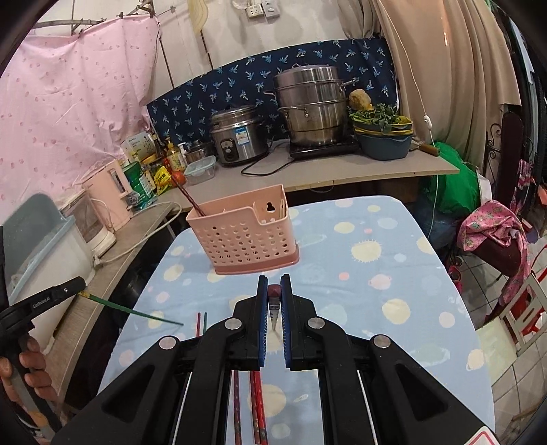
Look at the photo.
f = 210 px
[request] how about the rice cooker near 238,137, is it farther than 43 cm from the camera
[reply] Yes.
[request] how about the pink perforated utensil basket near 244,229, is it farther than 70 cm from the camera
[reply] No.
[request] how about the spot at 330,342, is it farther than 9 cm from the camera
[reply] No.
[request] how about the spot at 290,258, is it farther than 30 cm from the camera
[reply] Yes.
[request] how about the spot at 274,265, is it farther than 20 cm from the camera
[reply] Yes.
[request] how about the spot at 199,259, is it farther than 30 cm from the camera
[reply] Yes.
